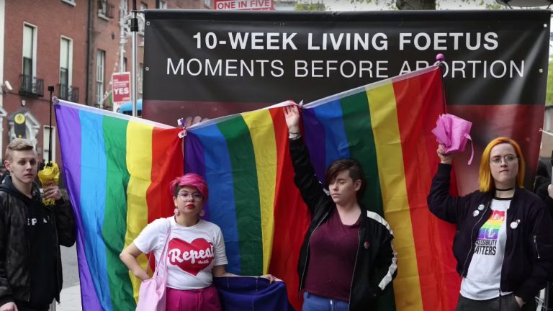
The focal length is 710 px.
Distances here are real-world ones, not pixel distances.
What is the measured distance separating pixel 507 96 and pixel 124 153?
9.21ft

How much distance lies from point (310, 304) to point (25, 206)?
1.96 metres

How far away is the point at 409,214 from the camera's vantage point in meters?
4.91

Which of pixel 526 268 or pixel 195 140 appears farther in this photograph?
pixel 195 140

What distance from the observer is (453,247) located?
4516mm

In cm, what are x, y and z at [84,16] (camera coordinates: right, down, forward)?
(-828, -598, 3073)

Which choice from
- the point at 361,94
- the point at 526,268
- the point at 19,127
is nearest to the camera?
the point at 526,268

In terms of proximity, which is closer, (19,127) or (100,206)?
(100,206)

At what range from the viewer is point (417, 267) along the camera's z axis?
16.0ft

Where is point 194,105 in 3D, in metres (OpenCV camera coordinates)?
(-0.62, -0.38, 5.43)

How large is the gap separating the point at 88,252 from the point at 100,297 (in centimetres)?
34

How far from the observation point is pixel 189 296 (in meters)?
4.51

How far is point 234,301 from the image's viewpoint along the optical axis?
4762mm

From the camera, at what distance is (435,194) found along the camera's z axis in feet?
15.4

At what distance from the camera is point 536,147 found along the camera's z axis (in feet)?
16.9

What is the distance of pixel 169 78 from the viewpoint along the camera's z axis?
5.44m

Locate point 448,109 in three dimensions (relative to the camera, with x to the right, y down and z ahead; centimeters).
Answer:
(128, -34, 527)

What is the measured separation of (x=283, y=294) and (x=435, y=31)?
2.21 metres

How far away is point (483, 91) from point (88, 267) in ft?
10.3

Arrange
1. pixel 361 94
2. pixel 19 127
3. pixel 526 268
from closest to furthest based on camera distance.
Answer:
1. pixel 526 268
2. pixel 361 94
3. pixel 19 127

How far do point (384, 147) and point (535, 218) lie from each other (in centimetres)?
115

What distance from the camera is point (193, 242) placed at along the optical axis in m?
4.55
